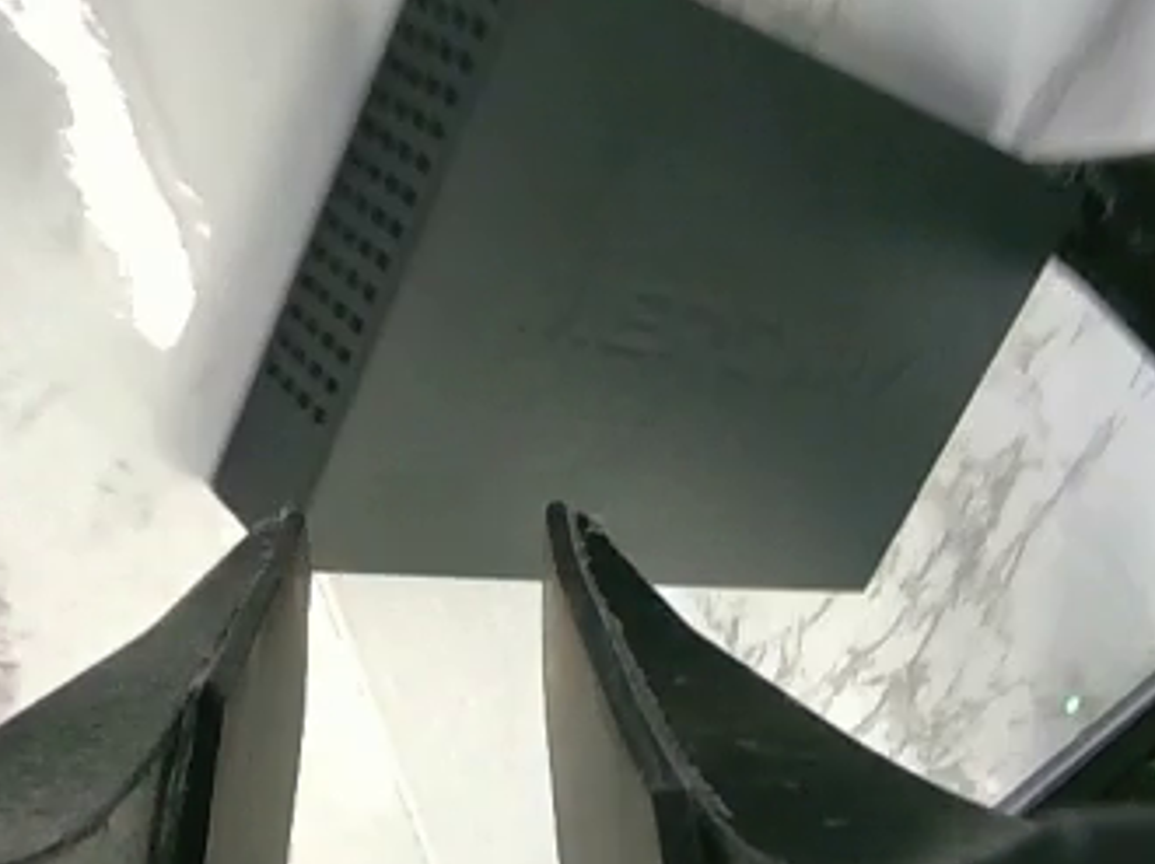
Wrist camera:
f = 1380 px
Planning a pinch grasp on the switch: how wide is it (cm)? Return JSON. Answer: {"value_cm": 9.7}
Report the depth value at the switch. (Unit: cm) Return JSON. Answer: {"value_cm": 21.9}
